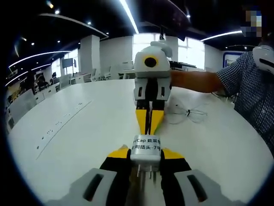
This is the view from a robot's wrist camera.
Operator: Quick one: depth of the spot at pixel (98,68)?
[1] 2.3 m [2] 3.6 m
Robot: 2
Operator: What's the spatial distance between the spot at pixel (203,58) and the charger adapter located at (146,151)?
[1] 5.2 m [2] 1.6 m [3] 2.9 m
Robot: 1
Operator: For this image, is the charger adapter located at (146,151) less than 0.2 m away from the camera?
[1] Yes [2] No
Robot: 1
